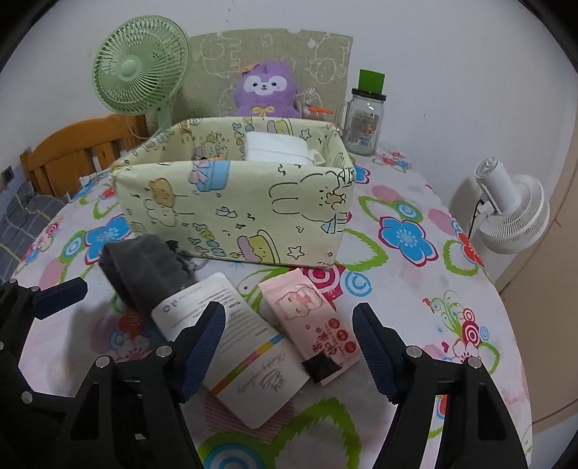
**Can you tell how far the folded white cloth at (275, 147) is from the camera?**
20.1 centimeters

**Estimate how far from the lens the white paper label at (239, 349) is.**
13.0 centimeters

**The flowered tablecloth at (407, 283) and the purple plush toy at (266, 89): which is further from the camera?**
the purple plush toy

